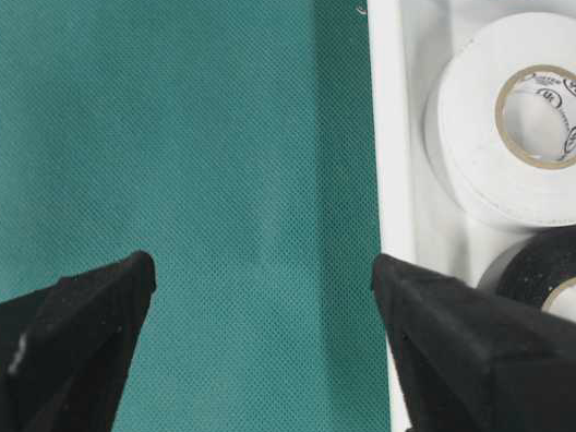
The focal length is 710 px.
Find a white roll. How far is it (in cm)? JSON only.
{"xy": [528, 111], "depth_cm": 26.1}
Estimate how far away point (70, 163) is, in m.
0.248
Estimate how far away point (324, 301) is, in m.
0.248
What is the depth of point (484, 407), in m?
0.093
